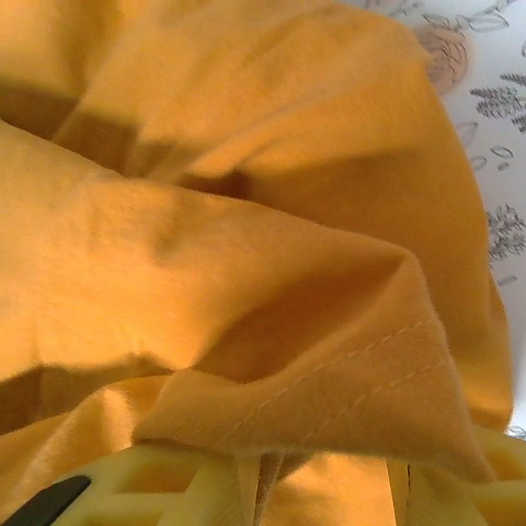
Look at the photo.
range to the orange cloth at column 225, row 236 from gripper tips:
47mm
